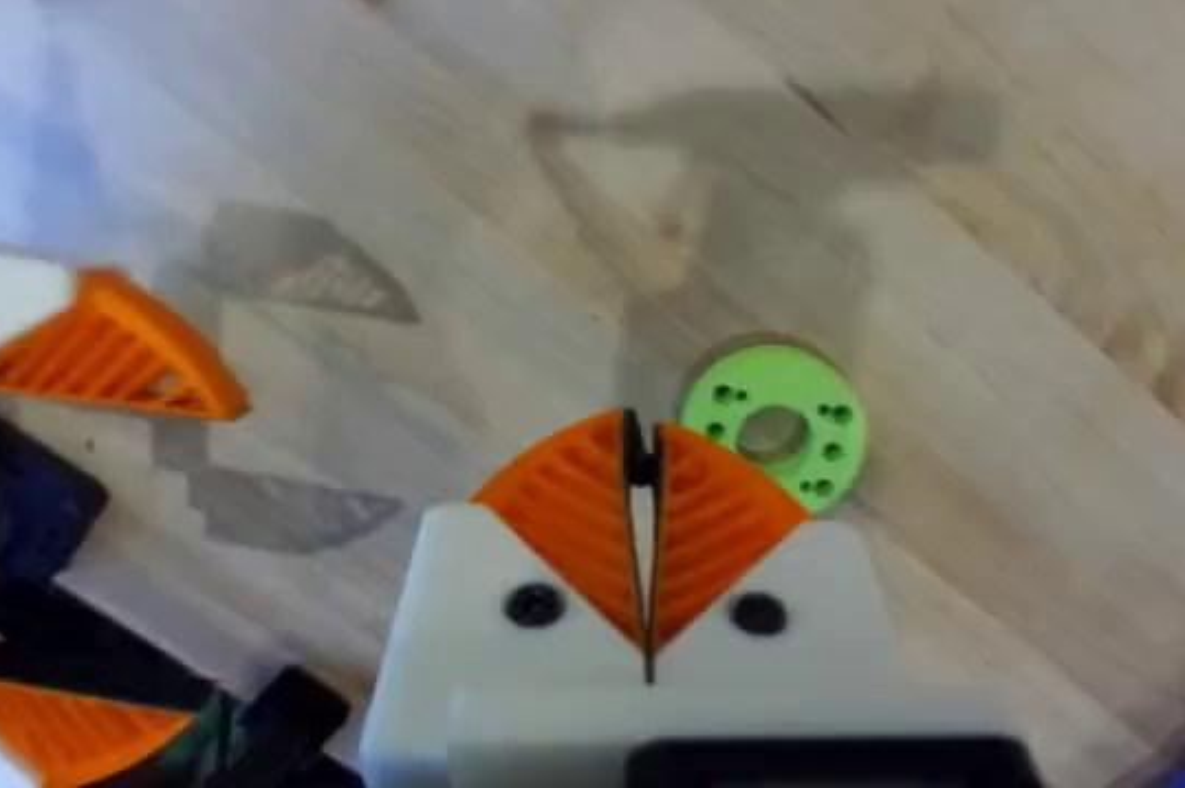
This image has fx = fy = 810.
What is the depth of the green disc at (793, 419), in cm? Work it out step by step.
Actual size ≈ 9.1 cm
Opposite edges: (711, 363), (861, 465)
Size in the image = √((861 - 711)² + (465 - 363)²) = 181 px
Depth = focal length · actual size / size in the image = 810 · 9.1 / 181 = 40.7 cm
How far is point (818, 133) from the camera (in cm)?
36.6
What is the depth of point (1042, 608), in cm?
44.2
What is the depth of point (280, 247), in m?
0.384
